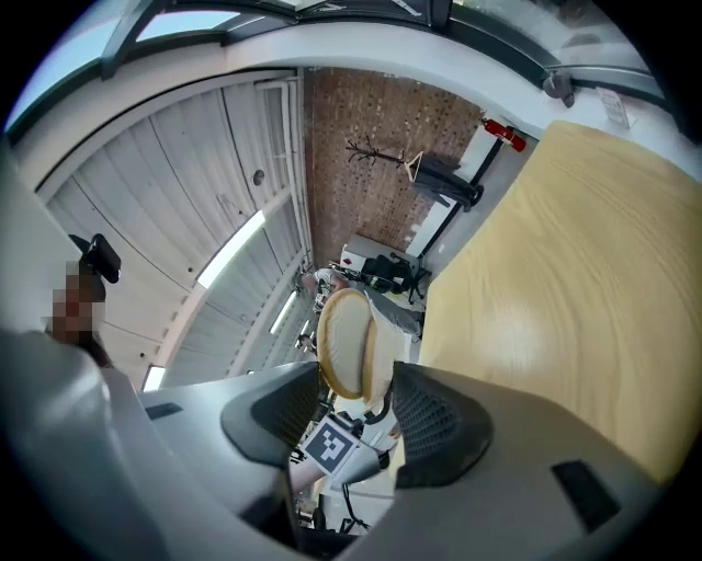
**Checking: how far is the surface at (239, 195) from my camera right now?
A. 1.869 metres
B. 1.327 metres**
A.

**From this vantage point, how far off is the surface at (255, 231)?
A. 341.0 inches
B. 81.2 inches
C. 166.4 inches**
B.

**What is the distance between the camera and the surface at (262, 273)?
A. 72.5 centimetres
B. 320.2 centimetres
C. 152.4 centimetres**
B.

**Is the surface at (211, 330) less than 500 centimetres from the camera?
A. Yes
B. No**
A.

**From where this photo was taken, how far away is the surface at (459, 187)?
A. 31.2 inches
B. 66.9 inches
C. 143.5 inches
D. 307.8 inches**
B.

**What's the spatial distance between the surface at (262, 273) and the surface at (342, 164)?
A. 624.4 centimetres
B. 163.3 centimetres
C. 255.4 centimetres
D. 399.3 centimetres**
C.

